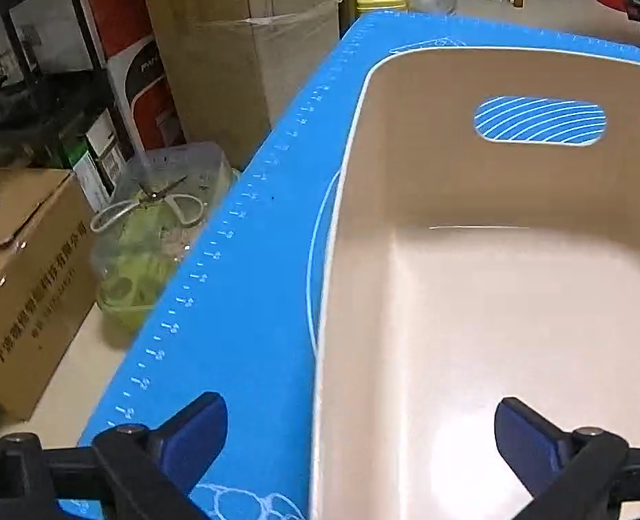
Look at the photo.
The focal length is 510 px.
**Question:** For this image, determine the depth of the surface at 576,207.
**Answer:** Looks like 30.1 centimetres.

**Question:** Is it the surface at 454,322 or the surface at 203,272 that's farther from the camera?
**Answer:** The farther one is the surface at 203,272.

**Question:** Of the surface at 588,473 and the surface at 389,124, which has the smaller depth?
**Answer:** I'd say the surface at 588,473.

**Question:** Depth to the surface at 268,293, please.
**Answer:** The depth is 31.0 centimetres.

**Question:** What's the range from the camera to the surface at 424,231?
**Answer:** 31.9 centimetres from the camera.

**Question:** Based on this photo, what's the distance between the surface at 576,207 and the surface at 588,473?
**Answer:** Just about 26.6 centimetres.

